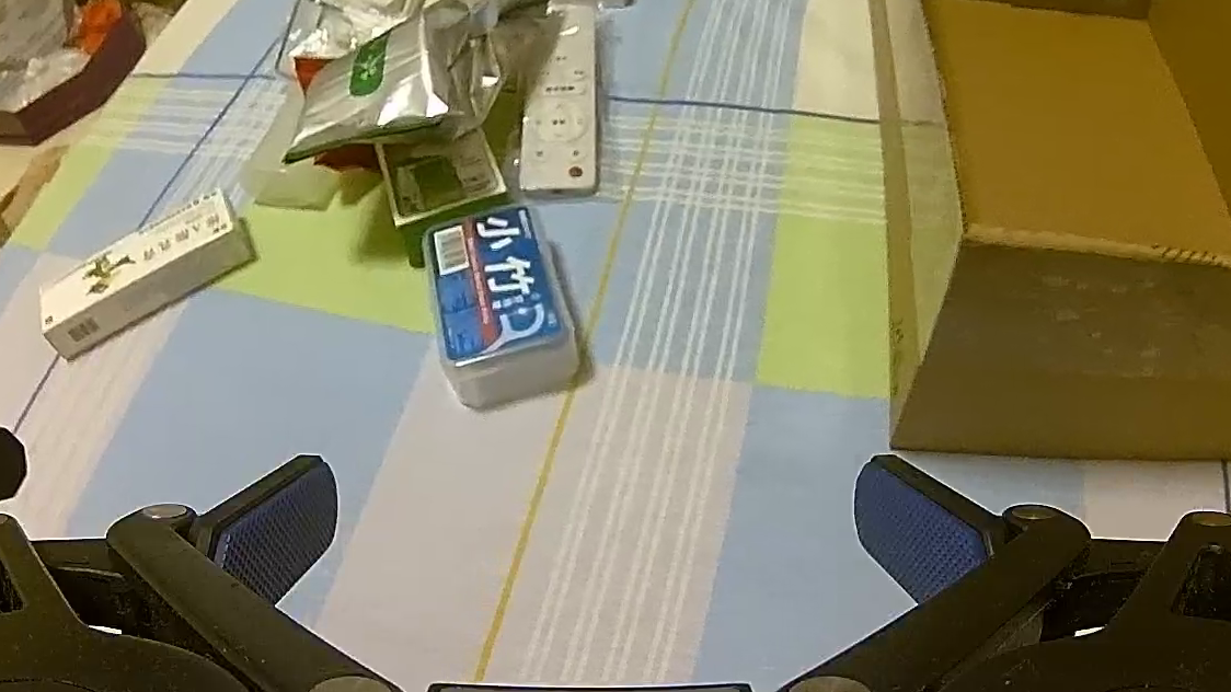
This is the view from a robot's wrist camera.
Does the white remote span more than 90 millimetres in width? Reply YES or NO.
NO.
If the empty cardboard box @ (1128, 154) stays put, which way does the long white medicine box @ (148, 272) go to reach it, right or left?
Right.
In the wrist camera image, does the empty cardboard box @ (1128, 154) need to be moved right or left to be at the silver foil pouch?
Left.
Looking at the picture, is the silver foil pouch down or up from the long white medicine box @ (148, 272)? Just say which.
Up.
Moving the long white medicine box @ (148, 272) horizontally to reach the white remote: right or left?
Right.
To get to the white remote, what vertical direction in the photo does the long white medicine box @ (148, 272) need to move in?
Up.
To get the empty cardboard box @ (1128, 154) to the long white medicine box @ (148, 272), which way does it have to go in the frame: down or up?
Down.
